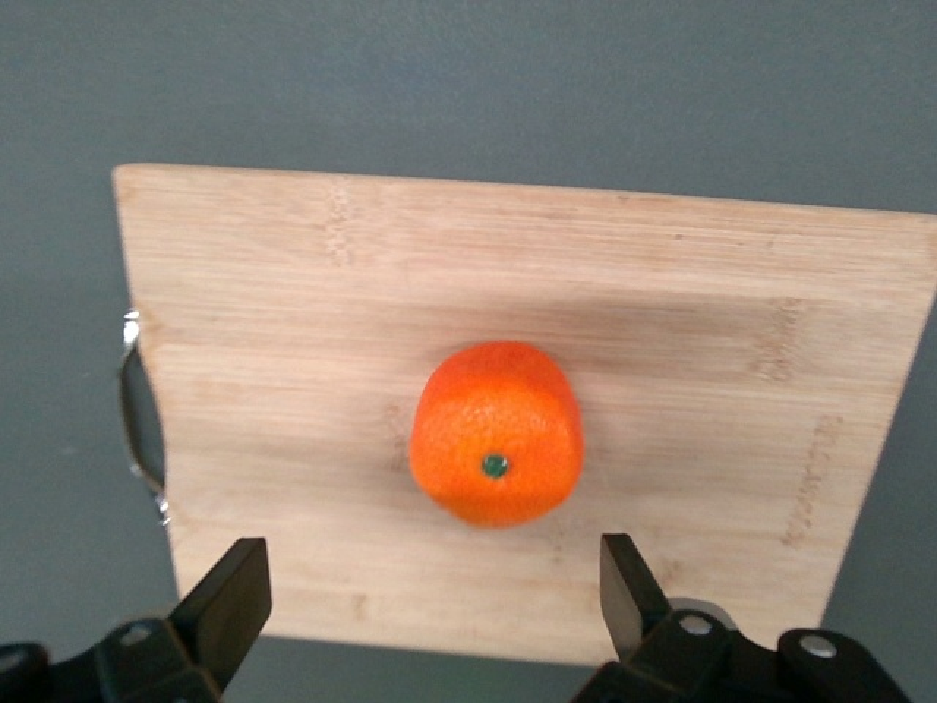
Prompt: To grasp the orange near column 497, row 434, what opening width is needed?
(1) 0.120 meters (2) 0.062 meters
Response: 2

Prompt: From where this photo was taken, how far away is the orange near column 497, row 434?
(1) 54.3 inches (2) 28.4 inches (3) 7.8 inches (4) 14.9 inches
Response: 3

